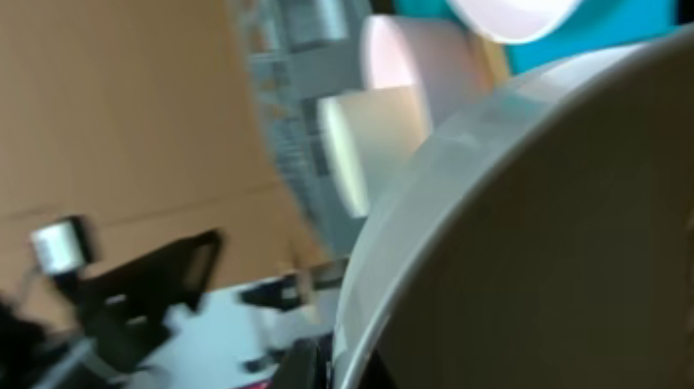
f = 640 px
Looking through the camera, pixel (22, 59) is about 1037 millimetres away.
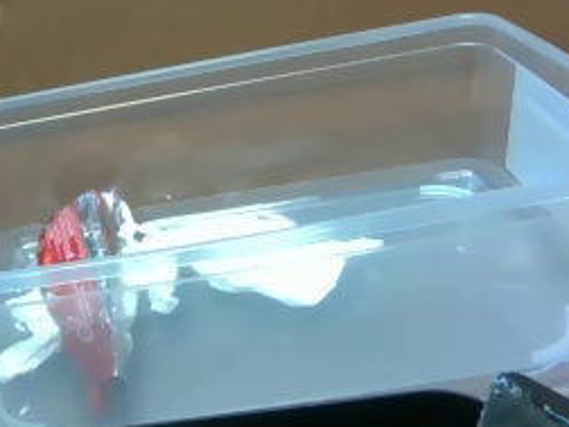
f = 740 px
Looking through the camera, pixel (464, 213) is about 278 millimetres away.
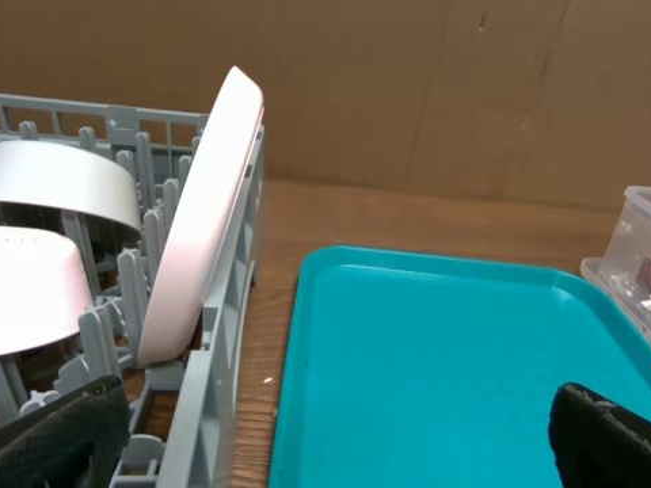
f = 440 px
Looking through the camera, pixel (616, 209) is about 660 millimetres away.
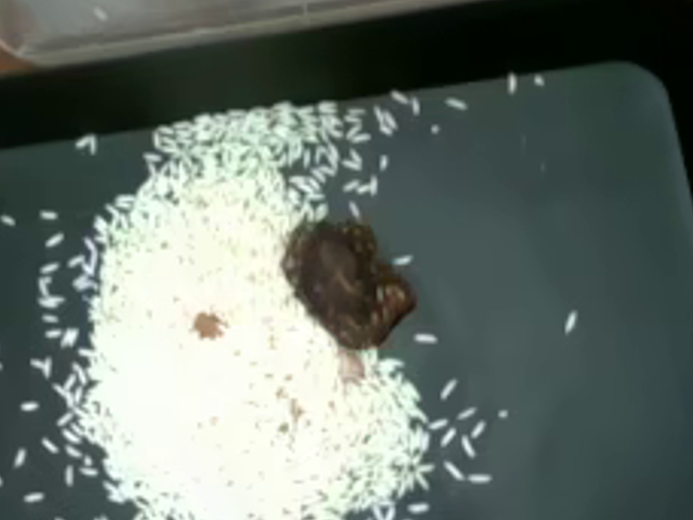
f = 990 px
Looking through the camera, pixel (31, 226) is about 338 millimetres away.
